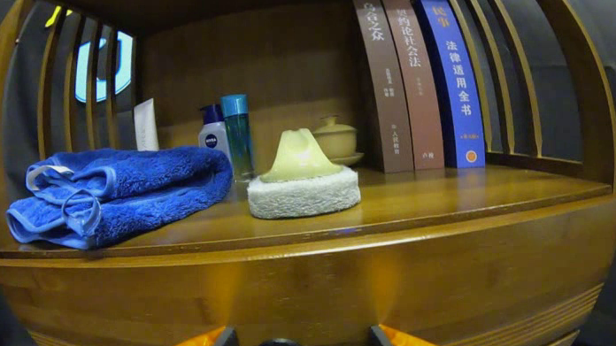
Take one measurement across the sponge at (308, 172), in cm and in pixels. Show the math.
Physical size: about 6.4 cm
Edges: (253, 179), (349, 167)
Size in the image = sqrt((349 - 253)^2 + (179 - 167)^2) = 97 px
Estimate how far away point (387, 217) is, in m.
0.148
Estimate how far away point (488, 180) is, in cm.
20.8
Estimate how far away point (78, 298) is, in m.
0.131
